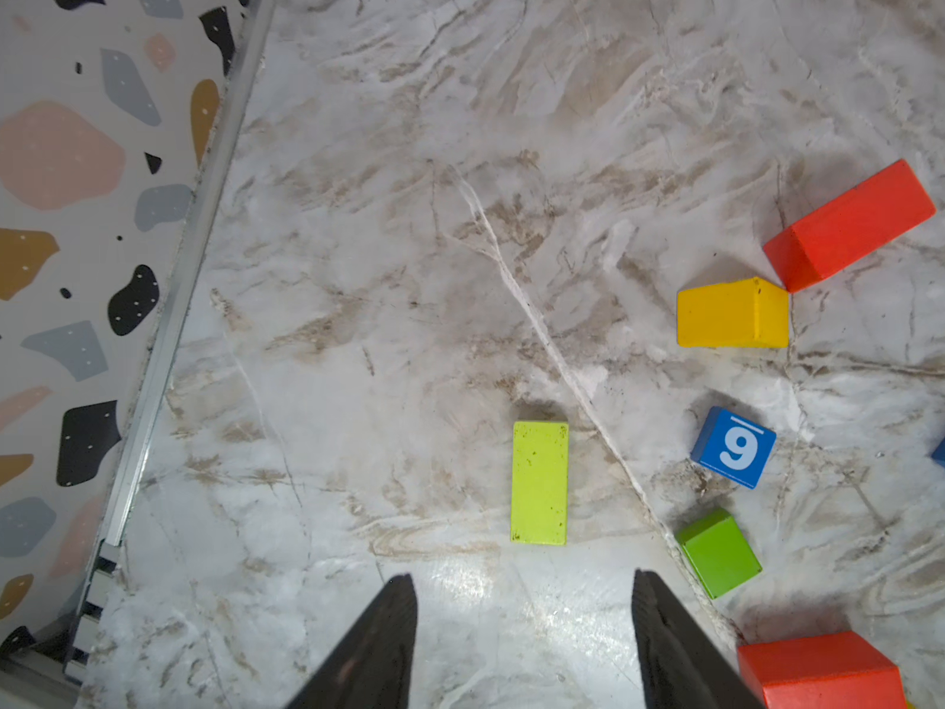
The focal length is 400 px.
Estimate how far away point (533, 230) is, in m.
0.235
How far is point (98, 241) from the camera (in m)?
0.265
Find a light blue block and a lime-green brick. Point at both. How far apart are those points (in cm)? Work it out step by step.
Light blue block: at (733, 443), depth ≈ 20.5 cm
Lime-green brick: at (714, 544), depth ≈ 20.3 cm
Difference across the image ≈ 4.9 cm
Depth difference = 20.5 - 20.3 = 0.2 cm
Total distance = √(difference across the image² + depth difference²) = √(4.9² + 0.2²) = 4.9 cm
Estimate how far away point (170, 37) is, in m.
0.272
